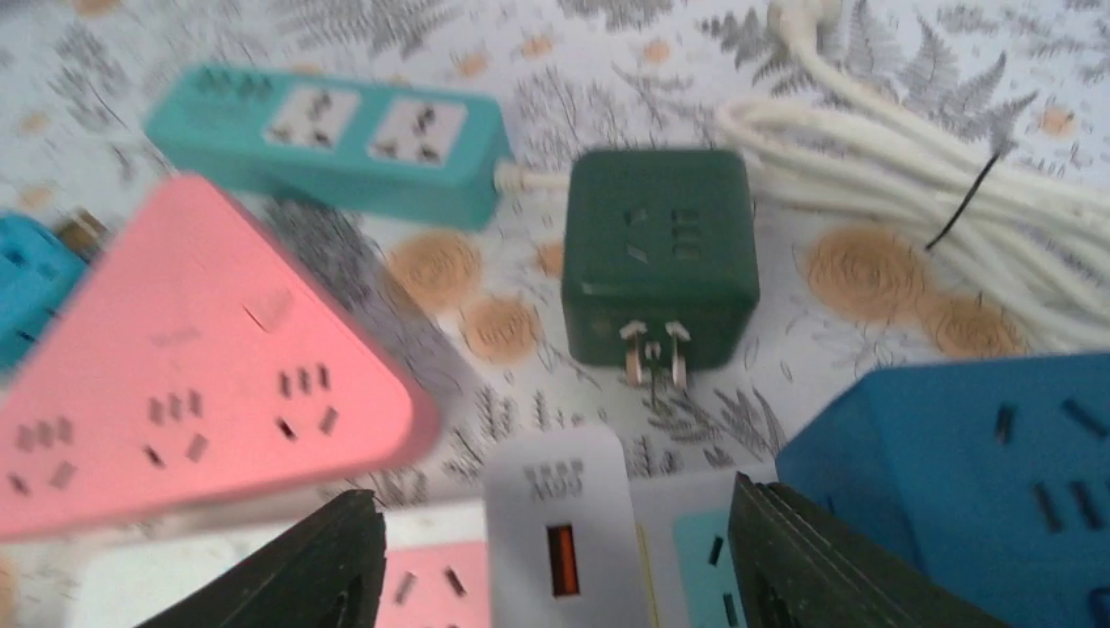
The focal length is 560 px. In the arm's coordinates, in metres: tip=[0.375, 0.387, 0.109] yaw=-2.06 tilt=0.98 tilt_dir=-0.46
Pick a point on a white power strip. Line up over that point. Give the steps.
White power strip: at (144, 576)
Where the gripper would land: (572, 531)
Error right in the image: about -0.124 m
Error up in the image: about -0.003 m
Image right, in the arm's axes = (cos(yaw), sin(yaw)) = (cos(-2.06), sin(-2.06)) = (-0.470, -0.883)
Image up, in the arm's axes = (-sin(yaw), cos(yaw)) = (0.883, -0.470)
Move = error right * image right + error up * image up = -0.124 * (-0.470, -0.883) + (-0.003) * (0.883, -0.470) = (0.056, 0.111) m
Goal = tip + move = (0.375, 0.387) + (0.056, 0.111) = (0.431, 0.498) m
Distance to move = sqrt(0.056^2 + 0.111^2) = 0.124 m
Lined up before the move (within 0.02 m)? 0.124 >= 0.02, so no
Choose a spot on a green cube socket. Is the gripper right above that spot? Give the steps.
Green cube socket: at (660, 278)
Where the gripper would land: (572, 531)
Error right in the image: about 0.023 m
Error up in the image: about 0.071 m
Image right, in the arm's axes = (cos(yaw), sin(yaw)) = (cos(-2.06), sin(-2.06)) = (-0.470, -0.883)
Image up, in the arm's axes = (-sin(yaw), cos(yaw)) = (0.883, -0.470)
Move = error right * image right + error up * image up = 0.023 * (-0.470, -0.883) + 0.071 * (0.883, -0.470) = (0.052, -0.054) m
Goal = tip + move = (0.375, 0.387) + (0.052, -0.054) = (0.427, 0.333) m
Distance to move = sqrt(0.052^2 + (-0.054)^2) = 0.075 m
Lined up (within 0.02 m)? 0.075 >= 0.02, so no
